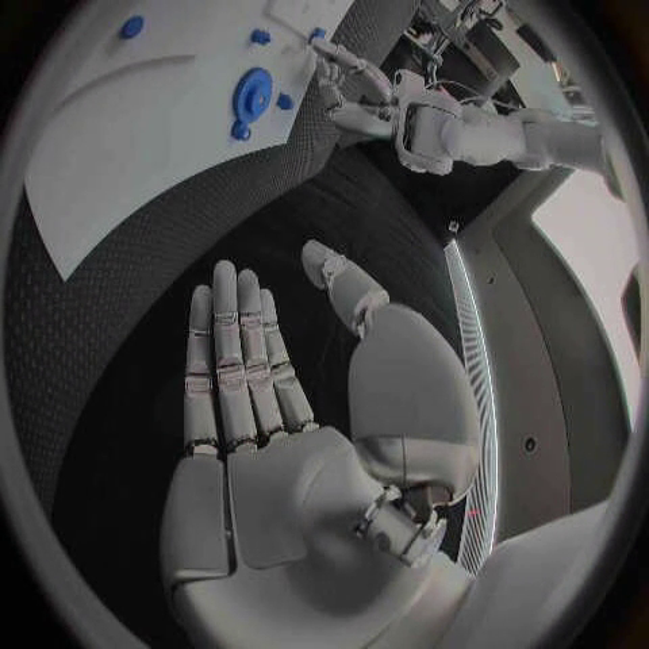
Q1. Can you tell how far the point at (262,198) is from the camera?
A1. 37.6 centimeters

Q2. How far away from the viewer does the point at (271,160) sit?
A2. 30.0 centimeters

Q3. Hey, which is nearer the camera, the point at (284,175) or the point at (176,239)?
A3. the point at (176,239)

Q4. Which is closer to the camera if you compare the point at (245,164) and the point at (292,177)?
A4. the point at (245,164)

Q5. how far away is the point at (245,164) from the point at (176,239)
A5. 14.7 centimeters

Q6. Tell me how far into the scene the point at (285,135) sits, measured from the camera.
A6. 27.7 centimeters

